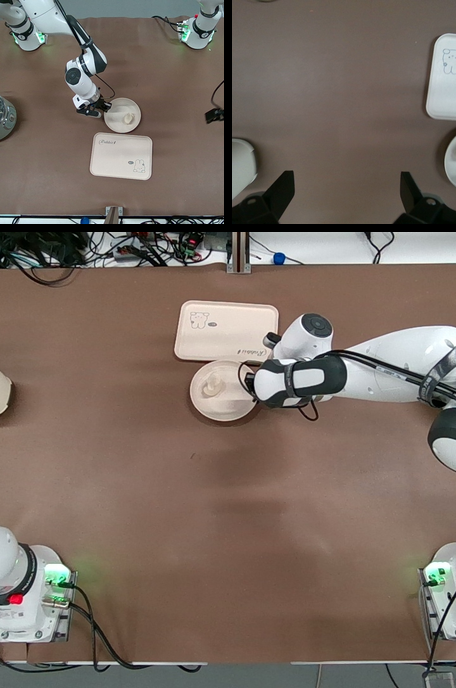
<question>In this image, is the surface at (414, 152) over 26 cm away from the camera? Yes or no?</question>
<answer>yes</answer>
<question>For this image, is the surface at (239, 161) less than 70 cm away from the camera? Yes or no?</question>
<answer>yes</answer>
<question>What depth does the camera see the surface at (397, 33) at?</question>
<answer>The surface at (397, 33) has a depth from the camera of 46 cm.</answer>
